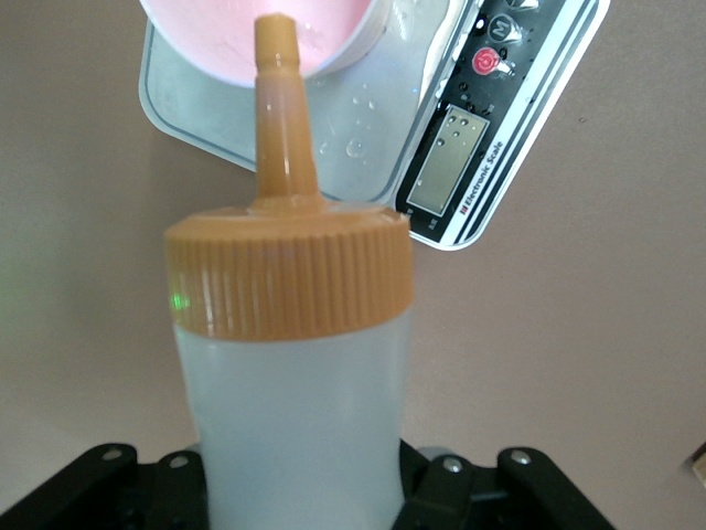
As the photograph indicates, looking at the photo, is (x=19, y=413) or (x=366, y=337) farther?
(x=19, y=413)

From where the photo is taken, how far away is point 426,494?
0.321 feet

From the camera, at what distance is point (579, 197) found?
0.23 meters

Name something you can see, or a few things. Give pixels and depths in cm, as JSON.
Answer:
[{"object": "sauce bottle", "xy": [292, 388], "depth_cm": 8.4}]

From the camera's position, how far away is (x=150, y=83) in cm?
22.2

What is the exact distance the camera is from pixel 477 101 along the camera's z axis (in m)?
0.21

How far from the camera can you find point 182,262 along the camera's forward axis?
8.1 cm

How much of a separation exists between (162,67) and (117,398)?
290 mm

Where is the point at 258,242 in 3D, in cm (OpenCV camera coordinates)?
(-1.7, -0.4, 7.5)

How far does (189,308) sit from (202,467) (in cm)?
4.9

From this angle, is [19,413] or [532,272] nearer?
[532,272]

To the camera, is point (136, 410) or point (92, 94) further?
point (136, 410)

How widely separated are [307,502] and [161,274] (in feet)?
0.87

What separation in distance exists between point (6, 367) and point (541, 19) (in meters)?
0.49

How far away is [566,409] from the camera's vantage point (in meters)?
0.29

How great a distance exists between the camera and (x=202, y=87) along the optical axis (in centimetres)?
21.8

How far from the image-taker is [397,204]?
23.7 centimetres

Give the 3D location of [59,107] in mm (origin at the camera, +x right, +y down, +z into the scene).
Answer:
(-195, -105, 278)
